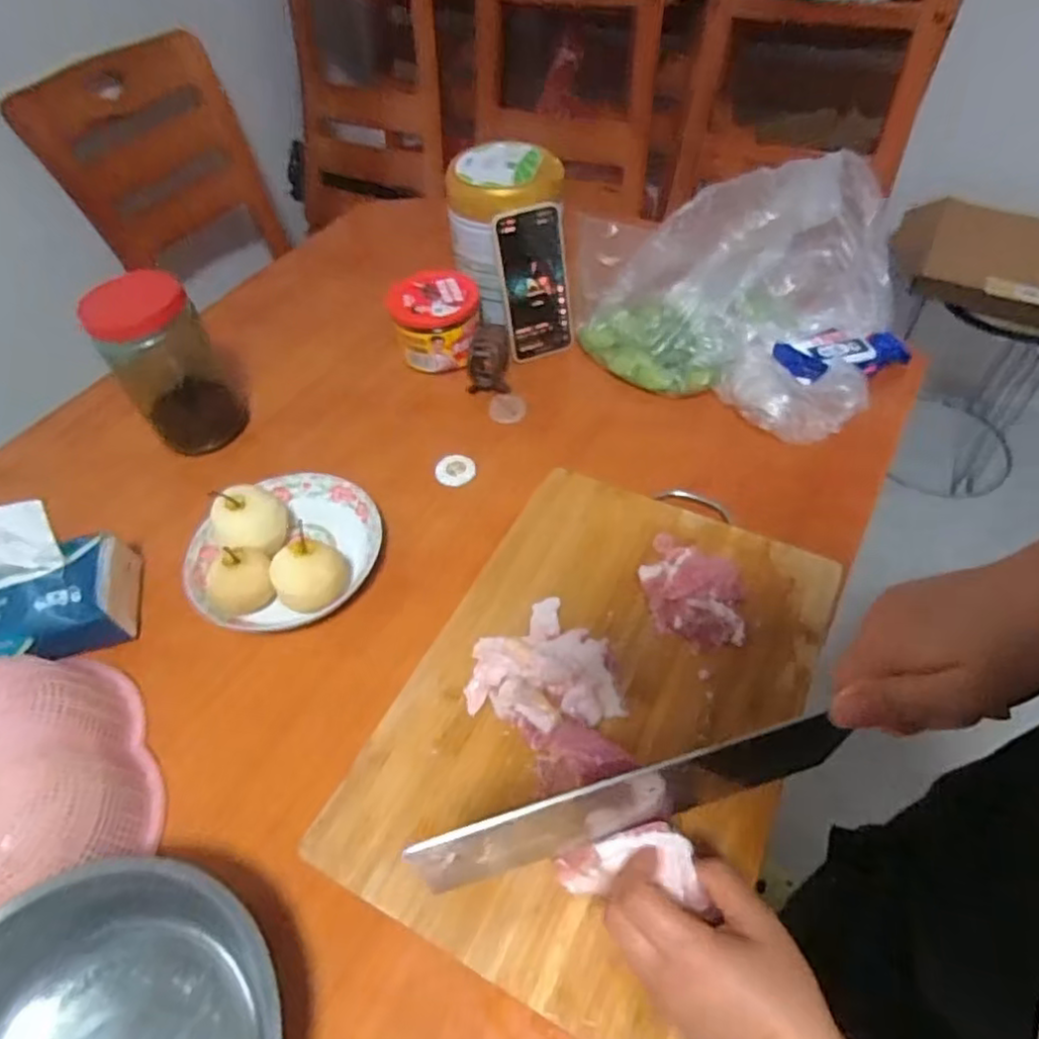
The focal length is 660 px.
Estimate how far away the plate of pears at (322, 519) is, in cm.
59.5
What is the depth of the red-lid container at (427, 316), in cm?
78.3
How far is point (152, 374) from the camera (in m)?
0.636
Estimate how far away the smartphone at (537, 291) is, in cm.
74.4
